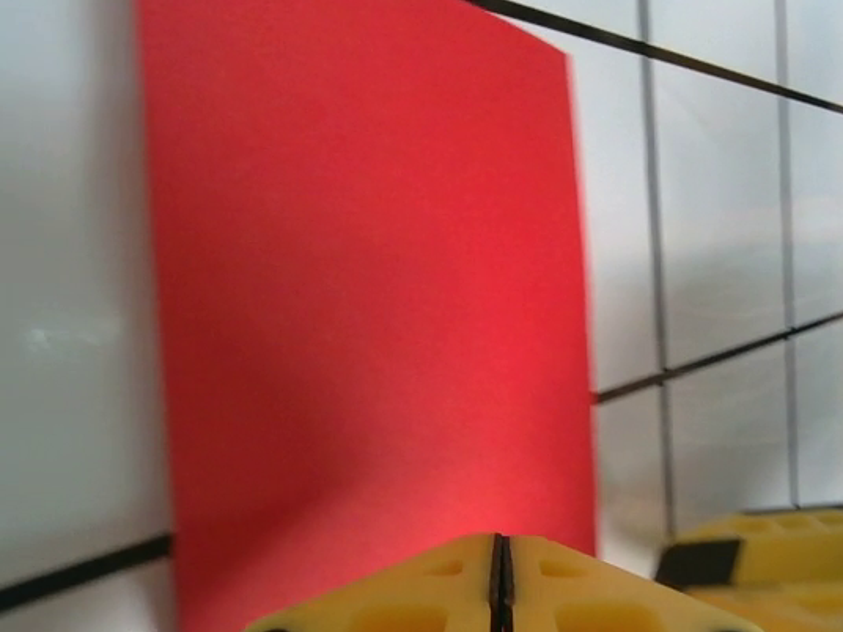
**what's the in-plane offset to the red sheet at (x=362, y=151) from the tool tip's line
(in cm) Digits only. Count right and down as positive.**
-2.7, -5.1

**After going 2 cm forward, am I still short of the red sheet?**
yes

